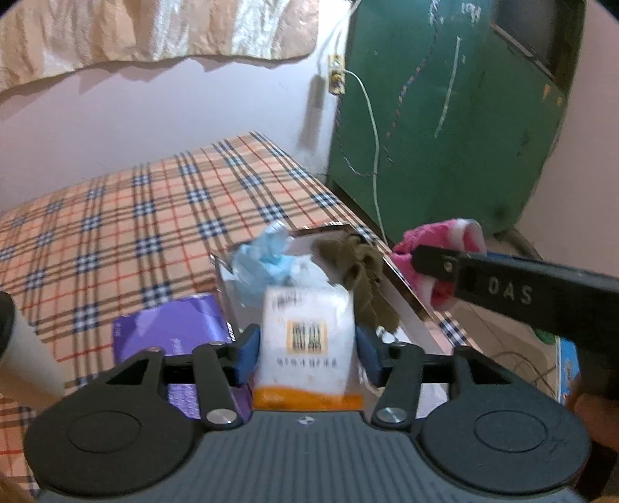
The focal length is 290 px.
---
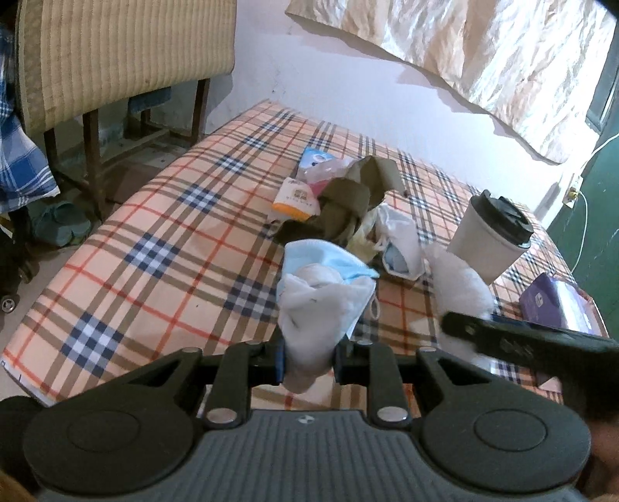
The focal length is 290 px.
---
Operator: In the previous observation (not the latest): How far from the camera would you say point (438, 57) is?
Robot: 22 inches.
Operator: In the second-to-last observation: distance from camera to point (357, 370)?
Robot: 5 inches.
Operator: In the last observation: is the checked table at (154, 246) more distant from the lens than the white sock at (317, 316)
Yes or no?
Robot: Yes.
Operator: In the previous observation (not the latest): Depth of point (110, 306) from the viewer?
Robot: 11 inches.
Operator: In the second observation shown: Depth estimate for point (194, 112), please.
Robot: 37 inches.
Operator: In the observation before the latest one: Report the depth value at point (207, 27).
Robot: 25 inches.
